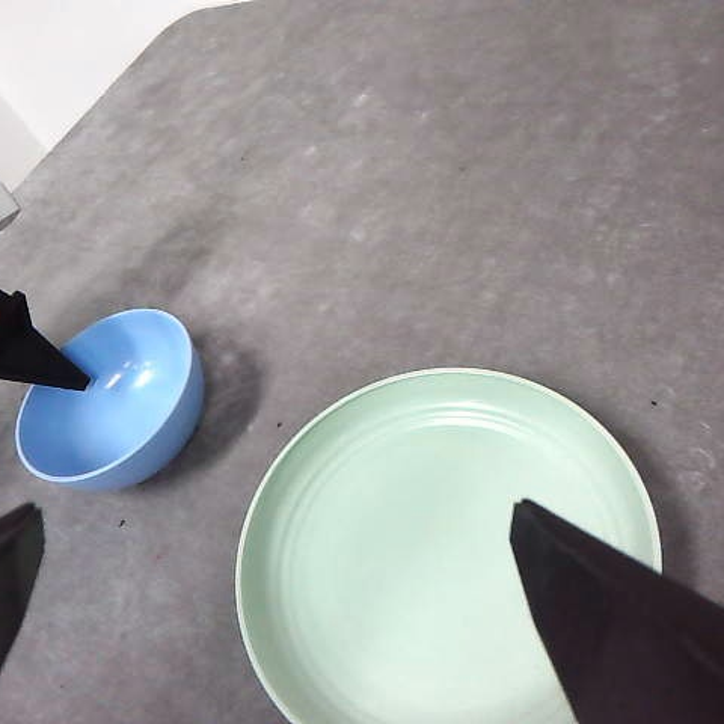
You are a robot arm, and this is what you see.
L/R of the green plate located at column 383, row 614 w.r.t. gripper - right
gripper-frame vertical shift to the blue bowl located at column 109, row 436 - 0.153 m down
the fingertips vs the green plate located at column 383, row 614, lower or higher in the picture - higher
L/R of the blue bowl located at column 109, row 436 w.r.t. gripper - left
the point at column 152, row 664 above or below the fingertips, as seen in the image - below
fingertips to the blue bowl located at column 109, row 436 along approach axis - 0.326 m
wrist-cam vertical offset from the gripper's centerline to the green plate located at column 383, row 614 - 0.164 m down
